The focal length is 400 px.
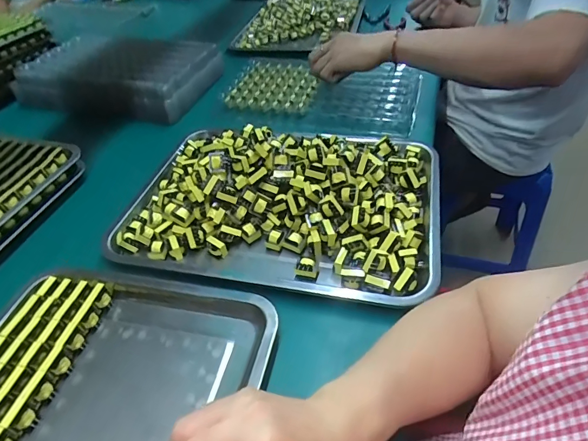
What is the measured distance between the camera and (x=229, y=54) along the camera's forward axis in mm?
899

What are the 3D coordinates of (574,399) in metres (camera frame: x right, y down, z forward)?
(0.151, 0.096, 0.218)

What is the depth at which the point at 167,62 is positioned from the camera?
28.92 inches

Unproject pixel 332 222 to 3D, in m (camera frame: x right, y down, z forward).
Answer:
(0.043, 0.003, 0.457)

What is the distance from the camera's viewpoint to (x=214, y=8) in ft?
4.23

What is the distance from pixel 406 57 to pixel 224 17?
33.96 inches

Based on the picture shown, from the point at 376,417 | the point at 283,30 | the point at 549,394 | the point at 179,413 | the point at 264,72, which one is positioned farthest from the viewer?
the point at 283,30

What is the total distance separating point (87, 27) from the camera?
118.5 centimetres

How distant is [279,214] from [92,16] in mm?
1116

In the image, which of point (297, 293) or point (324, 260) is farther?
point (324, 260)

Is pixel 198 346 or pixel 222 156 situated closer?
pixel 198 346

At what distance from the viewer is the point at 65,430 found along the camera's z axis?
348 millimetres

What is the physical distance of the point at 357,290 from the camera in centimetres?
40.6

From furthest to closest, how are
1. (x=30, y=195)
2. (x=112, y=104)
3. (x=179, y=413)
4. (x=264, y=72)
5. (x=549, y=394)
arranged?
1. (x=264, y=72)
2. (x=112, y=104)
3. (x=30, y=195)
4. (x=179, y=413)
5. (x=549, y=394)

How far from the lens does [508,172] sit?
1.00m

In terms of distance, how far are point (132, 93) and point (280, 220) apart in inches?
16.03

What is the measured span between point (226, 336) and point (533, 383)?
26.3cm

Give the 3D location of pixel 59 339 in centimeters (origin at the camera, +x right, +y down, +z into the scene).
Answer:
(-22.7, 11.5, 38.9)

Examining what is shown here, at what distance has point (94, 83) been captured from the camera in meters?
0.73

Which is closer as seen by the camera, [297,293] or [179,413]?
[179,413]

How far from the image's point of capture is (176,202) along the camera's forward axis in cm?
50.9

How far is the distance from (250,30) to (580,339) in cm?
96.1

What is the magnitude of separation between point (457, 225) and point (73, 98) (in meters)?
1.20
